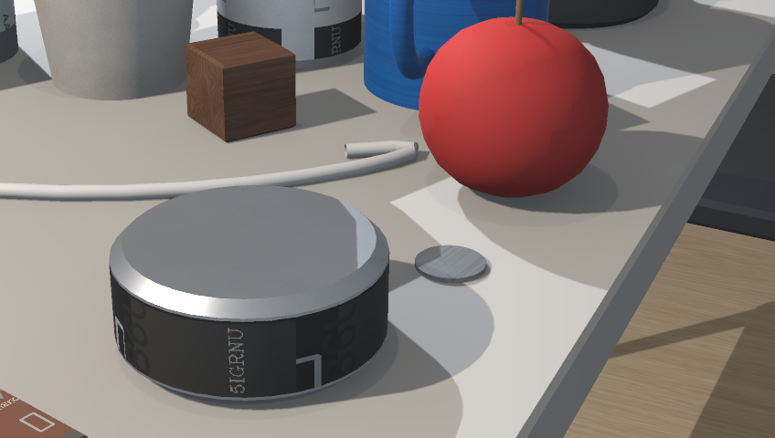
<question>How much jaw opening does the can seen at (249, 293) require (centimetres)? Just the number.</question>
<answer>8.2</answer>
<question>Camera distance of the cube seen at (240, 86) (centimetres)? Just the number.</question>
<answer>56.3</answer>
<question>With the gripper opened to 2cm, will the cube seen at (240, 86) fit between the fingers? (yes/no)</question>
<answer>no</answer>
